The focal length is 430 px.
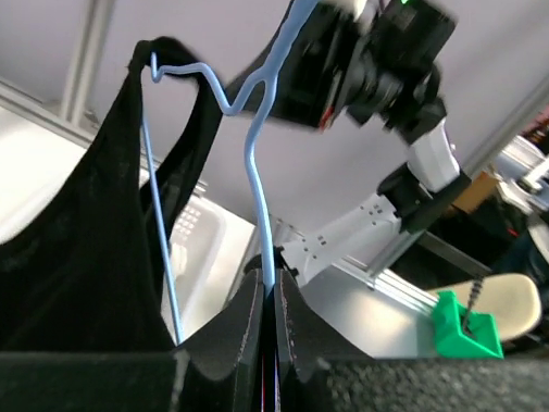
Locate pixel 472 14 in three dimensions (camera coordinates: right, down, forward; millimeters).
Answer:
(322, -311, 706)

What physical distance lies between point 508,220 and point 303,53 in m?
2.769

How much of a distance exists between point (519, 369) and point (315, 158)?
2.844 feet

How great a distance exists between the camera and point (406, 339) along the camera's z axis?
0.911 meters

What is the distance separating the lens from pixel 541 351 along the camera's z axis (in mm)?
2020

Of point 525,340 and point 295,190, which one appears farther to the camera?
point 525,340

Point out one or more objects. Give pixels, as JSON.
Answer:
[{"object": "light blue hanger", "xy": [252, 179]}]

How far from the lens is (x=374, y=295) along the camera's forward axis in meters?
0.979

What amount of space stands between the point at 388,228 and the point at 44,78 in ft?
2.607

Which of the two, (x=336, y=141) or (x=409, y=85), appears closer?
(x=409, y=85)

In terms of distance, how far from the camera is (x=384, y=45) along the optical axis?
0.404m

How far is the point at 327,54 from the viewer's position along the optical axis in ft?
1.149

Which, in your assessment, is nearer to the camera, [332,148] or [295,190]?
[332,148]

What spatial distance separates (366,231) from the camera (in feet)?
2.081

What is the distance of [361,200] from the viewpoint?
927 mm

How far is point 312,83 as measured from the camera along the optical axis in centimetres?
35.9

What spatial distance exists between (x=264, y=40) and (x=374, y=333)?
0.614 m

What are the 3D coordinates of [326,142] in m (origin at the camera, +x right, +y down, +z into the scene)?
(0.105, -0.126, 0.867)
